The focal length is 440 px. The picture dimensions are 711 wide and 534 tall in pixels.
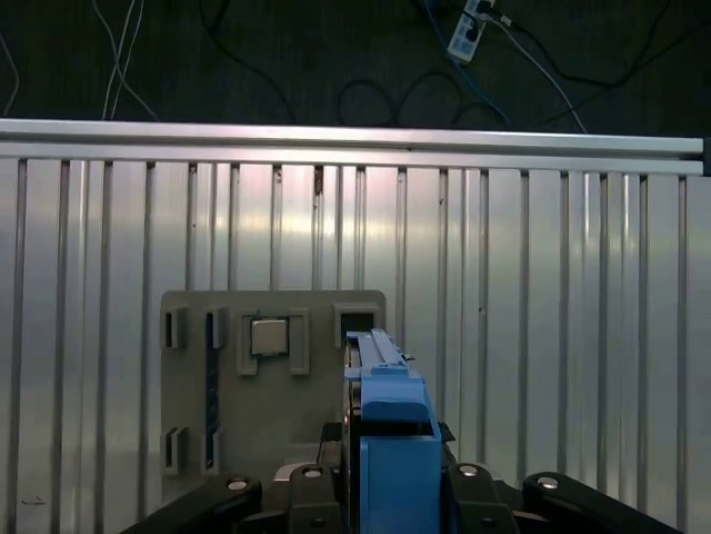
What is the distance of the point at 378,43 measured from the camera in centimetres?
127.5

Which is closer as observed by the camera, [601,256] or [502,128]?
[601,256]

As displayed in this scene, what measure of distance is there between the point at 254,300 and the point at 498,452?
10.71 inches

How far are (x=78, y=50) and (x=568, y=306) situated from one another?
1.468 m

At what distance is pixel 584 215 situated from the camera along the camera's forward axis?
0.430 metres

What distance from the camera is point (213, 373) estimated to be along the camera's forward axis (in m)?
0.395

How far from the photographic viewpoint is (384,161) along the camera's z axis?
1.386 ft

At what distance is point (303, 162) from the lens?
0.423 meters

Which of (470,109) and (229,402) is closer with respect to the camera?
(229,402)

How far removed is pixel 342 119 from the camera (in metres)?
1.268

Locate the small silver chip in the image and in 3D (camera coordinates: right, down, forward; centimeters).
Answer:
[269, 335], at (-7.6, 5.6, 39.9)

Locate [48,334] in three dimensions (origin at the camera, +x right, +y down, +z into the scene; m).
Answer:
(-0.286, 0.057, 0.408)

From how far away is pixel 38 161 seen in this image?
41.2 cm

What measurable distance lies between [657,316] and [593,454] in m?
0.148

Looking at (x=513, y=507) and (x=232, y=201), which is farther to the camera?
(x=232, y=201)

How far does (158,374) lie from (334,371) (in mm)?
166

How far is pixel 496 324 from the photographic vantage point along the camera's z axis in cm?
42.3

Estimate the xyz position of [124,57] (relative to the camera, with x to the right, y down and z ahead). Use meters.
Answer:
(-0.660, -0.624, 1.257)

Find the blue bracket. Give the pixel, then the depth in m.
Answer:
(392, 439), 0.110 m
